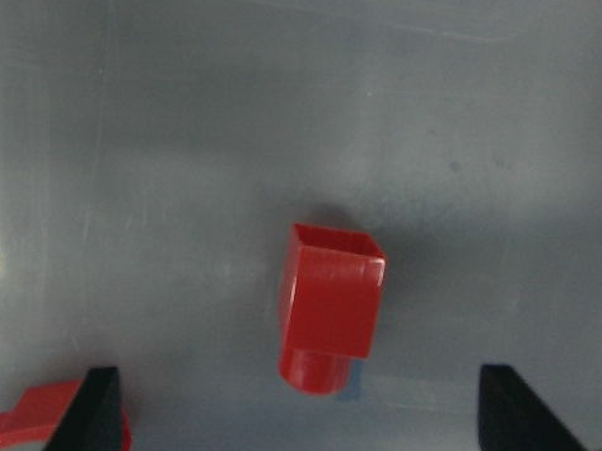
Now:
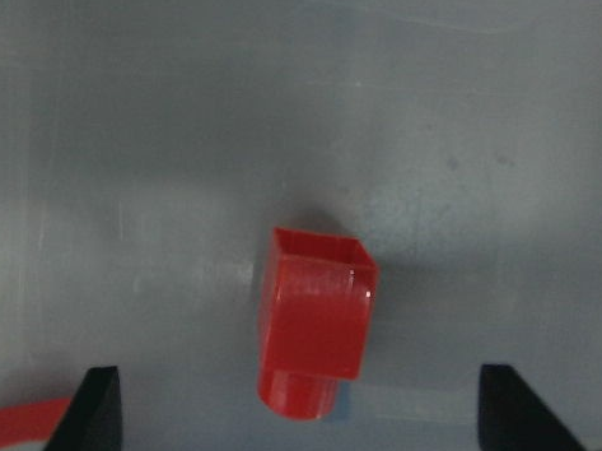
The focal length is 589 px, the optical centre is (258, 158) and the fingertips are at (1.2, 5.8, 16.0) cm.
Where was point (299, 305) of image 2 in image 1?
[316, 290]
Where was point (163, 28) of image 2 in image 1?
[193, 41]
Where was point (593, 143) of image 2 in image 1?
[585, 147]
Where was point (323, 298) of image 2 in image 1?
[338, 284]
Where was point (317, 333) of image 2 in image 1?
[332, 315]
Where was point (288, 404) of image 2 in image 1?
[306, 380]
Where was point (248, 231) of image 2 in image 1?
[269, 227]
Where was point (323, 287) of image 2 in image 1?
[338, 274]
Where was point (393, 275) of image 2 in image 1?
[400, 269]
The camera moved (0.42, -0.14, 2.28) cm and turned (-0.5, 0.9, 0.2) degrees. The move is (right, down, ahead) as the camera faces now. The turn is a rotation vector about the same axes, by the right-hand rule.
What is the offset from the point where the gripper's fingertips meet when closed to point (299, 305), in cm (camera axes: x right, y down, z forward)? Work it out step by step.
Same point in image 1: (316, 290)
Lens distortion: small
Without the rotation = (316, 290) rotated by (0.5, -0.9, -0.2) degrees = (307, 284)
Shift in y = 284 - 305 = -21 px
Pixels from centre = 284 - 158 = 126 px
Depth = (focal length * move down - pixels from centre * move ahead) / shift = (589 * (-0.14) - 126 * 2.28) / (-21) = (-82.46 - 287.28) / (-21) = -369.74 / (-21) = 17.6 cm
Right of the camera = (x - centre x) * depth / focal length = (299 - 258) * 17.6 / 589 = 1.2 cm
Down from the camera = (y - centre y) * depth / focal length = (305 - 158) * 17.6 / 589 = 4.4 cm
Offset = (right, down, depth) - fingertips = (1.2, 4.4, 17.6) - (1.2, 5.8, 16.0) = (0.0, -1.4, 1.6) cm
Would closing now pinch that exact spot? no
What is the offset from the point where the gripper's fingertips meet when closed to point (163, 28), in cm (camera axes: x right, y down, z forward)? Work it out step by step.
Same point in image 1: (193, 41)
Lens distortion: small
Without the rotation = (193, 41) rotated by (0.5, -0.9, -0.2) degrees = (183, 36)
Shift in x = 183 - 163 = 20 px
Pixels from centre = 183 - 258 = -75 px
Depth = (focal length * move right - pixels from centre * move ahead) / shift = (589 * 0.42 - (-75) * 2.28) / 20 = (247.38 - (-171)) / 20 = 418.38 / 20 = 20.9 cm
Right of the camera = (x - centre x) * depth / focal length = (163 - 258) * 20.9 / 589 = -3.4 cm
Down from the camera = (y - centre y) * depth / focal length = (28 - 158) * 20.9 / 589 = -4.6 cm
Offset = (right, down, depth) - fingertips = (-3.4, -4.6, 20.9) - (1.2, 5.8, 16.0) = (-4.6, -10.4, 4.9) cm
Would closing now pinch that exact spot? no
